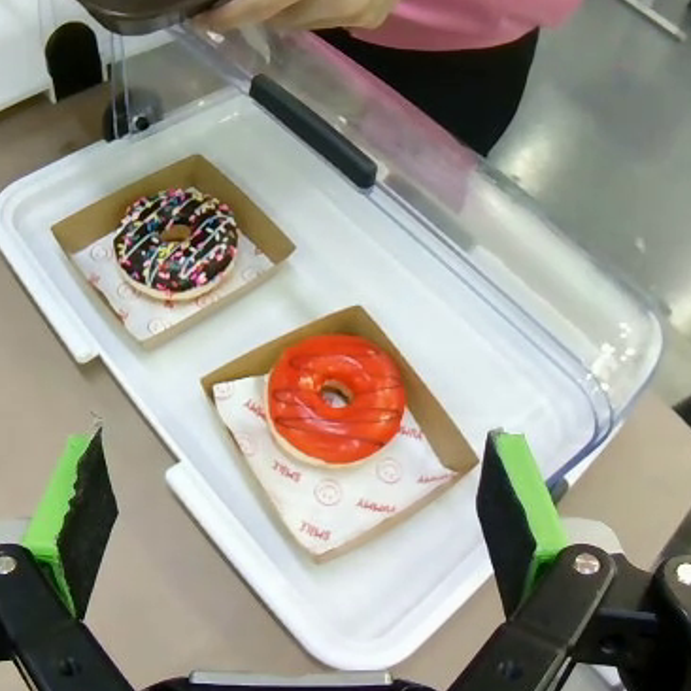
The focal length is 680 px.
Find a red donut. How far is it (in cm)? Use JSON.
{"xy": [344, 367], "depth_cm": 44.7}
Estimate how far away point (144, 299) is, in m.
0.490
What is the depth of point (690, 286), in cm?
178.9
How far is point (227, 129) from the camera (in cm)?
61.9
